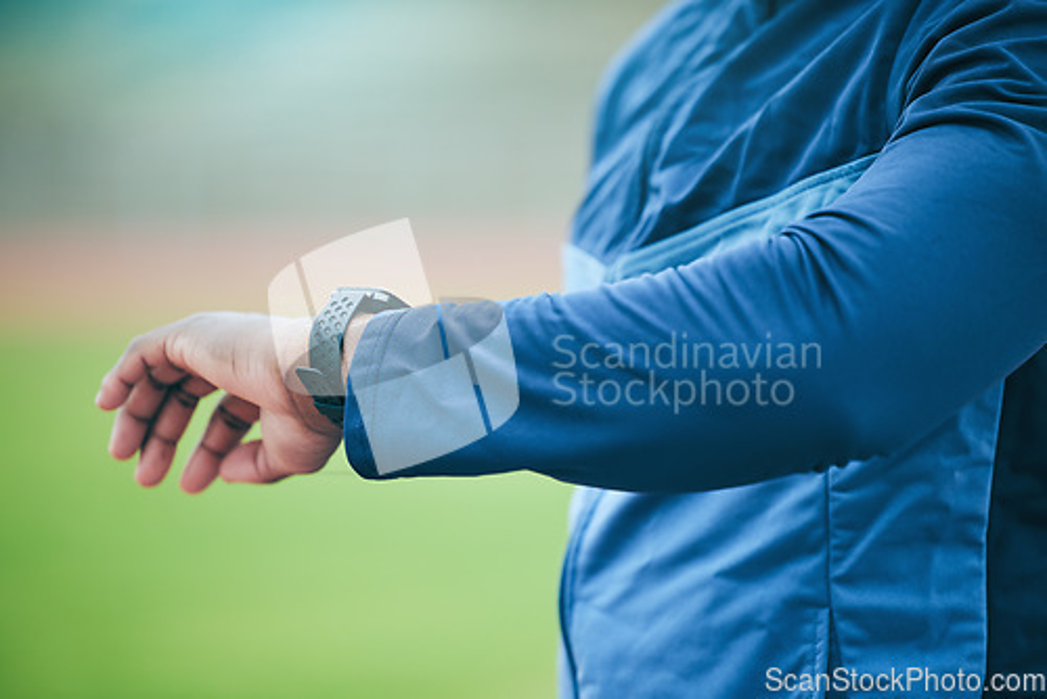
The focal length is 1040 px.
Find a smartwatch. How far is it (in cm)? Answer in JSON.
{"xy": [333, 346], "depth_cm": 57.2}
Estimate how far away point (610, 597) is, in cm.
70.4
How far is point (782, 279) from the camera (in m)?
0.501
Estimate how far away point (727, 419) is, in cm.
50.4
